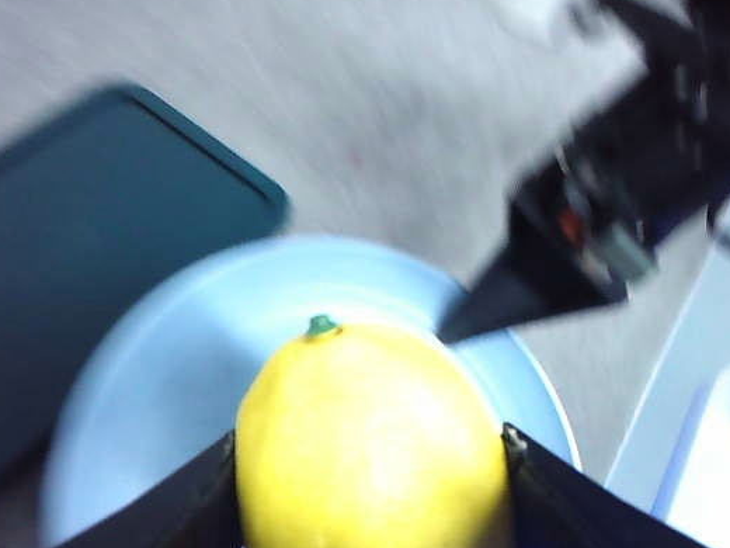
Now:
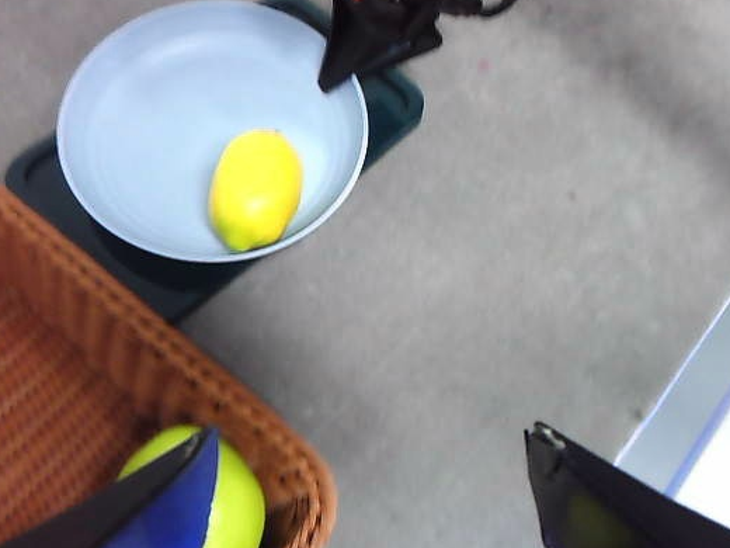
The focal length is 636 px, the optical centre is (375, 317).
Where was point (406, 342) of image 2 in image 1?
hidden
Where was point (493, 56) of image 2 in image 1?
[370, 145]
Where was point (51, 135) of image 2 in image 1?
out of view
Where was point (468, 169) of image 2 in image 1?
hidden
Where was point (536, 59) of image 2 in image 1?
[417, 147]
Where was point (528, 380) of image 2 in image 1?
hidden
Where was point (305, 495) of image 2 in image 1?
out of view
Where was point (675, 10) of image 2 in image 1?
[553, 93]
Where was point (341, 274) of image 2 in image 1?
hidden
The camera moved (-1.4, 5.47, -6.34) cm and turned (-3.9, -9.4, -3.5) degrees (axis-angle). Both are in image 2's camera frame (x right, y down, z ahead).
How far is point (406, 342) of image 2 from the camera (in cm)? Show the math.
Same point in image 1: hidden, so can't triangulate
Depth by eye ≈ 41.3 cm
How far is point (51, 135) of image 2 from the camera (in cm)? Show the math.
Same point in image 1: out of view, so can't triangulate
Depth by eye ≈ 45.1 cm
